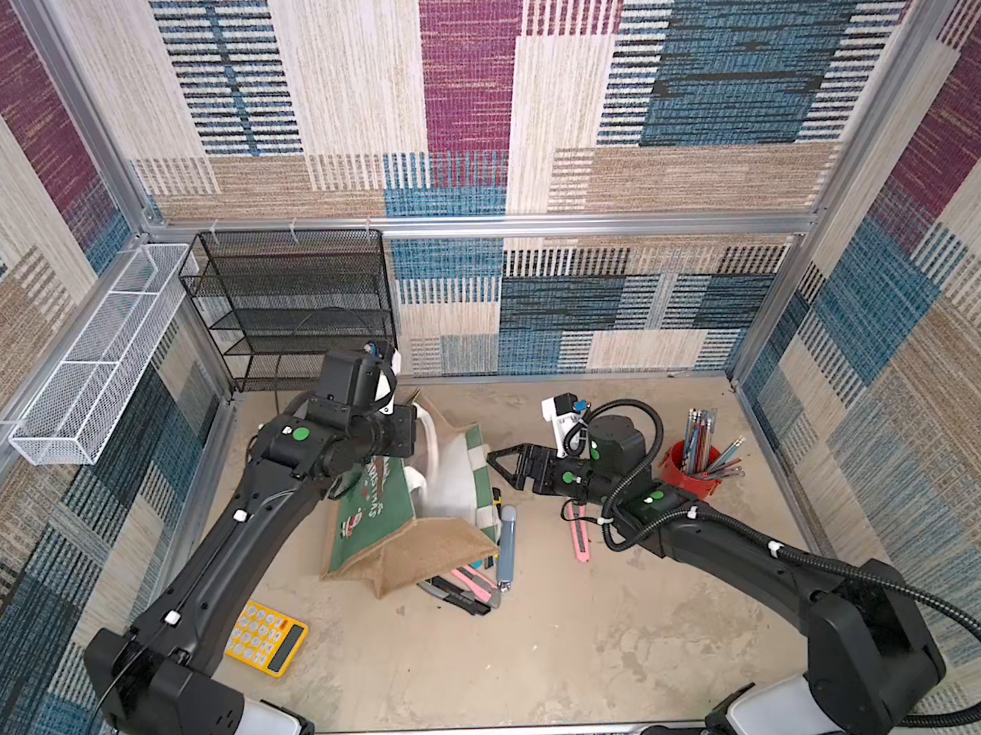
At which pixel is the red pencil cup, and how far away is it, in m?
(673, 466), 0.935 m
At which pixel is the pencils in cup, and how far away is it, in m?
(699, 425), 0.948 m
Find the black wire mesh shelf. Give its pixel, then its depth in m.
(267, 313), 1.124 m
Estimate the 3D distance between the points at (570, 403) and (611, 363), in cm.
54.8
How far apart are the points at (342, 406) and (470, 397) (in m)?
0.656
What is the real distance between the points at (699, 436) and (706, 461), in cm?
5.4
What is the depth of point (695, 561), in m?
0.589
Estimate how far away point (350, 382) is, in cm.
55.7
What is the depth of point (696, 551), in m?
0.582
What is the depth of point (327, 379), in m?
0.563
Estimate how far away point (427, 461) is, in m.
0.885
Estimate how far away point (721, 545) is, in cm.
55.5
